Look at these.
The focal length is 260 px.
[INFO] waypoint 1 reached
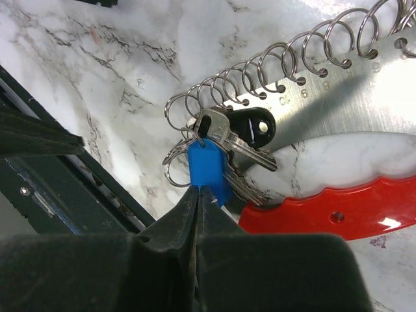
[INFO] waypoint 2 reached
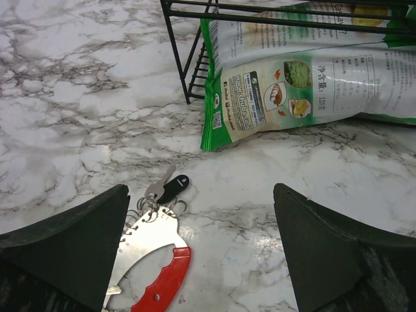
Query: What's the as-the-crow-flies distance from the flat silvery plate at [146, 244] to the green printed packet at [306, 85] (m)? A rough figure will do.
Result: 0.24 m
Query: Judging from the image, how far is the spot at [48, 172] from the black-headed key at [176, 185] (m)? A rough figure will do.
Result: 0.18 m
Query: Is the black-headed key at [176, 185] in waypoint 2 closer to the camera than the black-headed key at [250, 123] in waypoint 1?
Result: no
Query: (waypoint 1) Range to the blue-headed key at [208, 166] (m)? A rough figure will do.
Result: 0.15 m
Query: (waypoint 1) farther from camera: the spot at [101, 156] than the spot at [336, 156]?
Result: yes
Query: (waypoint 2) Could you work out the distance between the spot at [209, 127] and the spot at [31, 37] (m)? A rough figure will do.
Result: 0.40 m
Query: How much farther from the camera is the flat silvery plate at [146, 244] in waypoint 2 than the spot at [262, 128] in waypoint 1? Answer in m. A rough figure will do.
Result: 0.15 m
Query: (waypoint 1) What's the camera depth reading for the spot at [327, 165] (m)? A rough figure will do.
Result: 0.13 m
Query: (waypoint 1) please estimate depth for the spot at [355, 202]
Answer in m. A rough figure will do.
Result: 0.13 m
